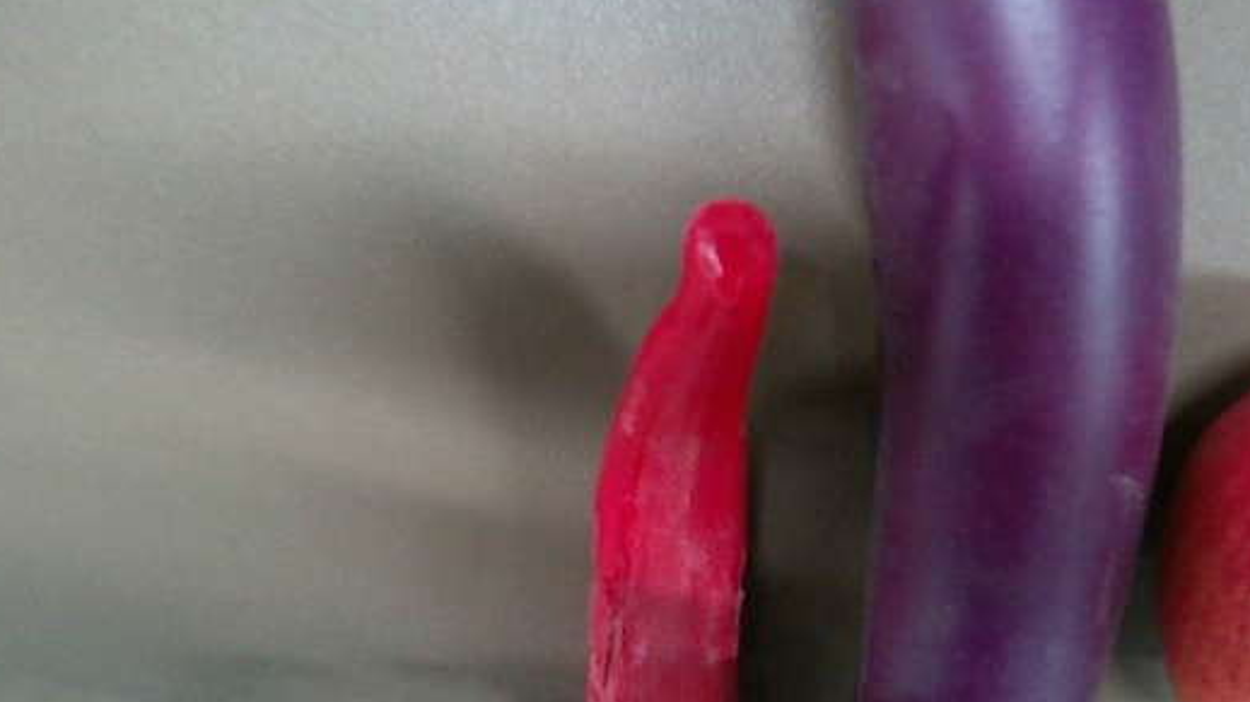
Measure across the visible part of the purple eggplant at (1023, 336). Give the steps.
Actual span ~ 3.8 cm
Edge pixels: (882, 340), (1171, 333)
Apparent span = sqrt((1171 - 882)**2 + (340 - 333)**2) = 289 px
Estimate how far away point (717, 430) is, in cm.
13.7
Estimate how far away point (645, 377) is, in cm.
13.6
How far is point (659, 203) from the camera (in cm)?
14.9
